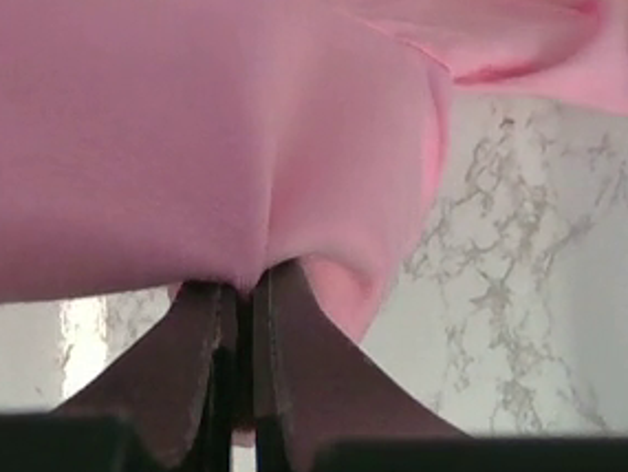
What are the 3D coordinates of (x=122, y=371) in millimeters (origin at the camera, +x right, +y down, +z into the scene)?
(-20, 14, 91)

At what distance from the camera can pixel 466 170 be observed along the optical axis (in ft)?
1.853

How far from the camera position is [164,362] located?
9.3cm

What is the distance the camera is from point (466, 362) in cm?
57.0

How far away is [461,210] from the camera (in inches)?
22.19

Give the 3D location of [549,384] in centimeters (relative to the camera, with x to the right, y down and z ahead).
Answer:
(15.9, 9.9, 60.8)

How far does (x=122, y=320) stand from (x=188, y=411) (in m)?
0.385

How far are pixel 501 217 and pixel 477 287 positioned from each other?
50 mm

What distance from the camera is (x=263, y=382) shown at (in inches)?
3.54

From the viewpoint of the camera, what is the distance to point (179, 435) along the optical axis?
2.85 inches

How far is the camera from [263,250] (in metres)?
0.134

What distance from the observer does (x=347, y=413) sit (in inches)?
3.15

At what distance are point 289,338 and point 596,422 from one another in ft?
1.901

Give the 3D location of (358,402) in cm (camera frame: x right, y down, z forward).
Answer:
(0.4, 1.5, 8.3)

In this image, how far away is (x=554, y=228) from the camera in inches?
23.86
